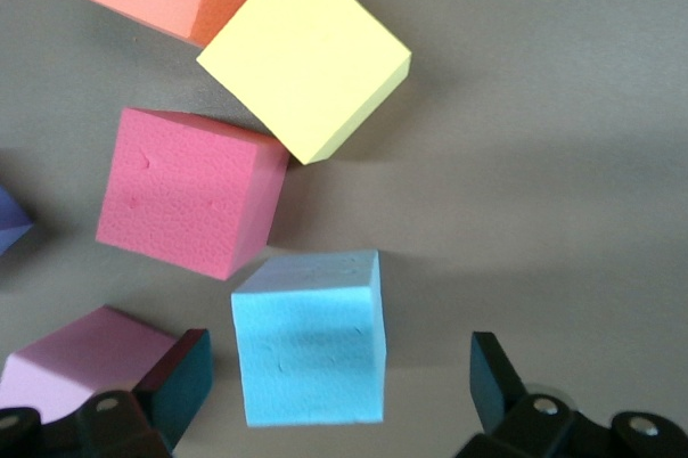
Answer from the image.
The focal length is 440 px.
how far till the fingertips are even with the light blue block at (310, 338)
Tell me briefly. About 0.7 inches along the axis.
How far across, left or right, is the light blue block at (310, 338) from the jaws? Tell me briefly. Best guess: 0.5 inches to the left.
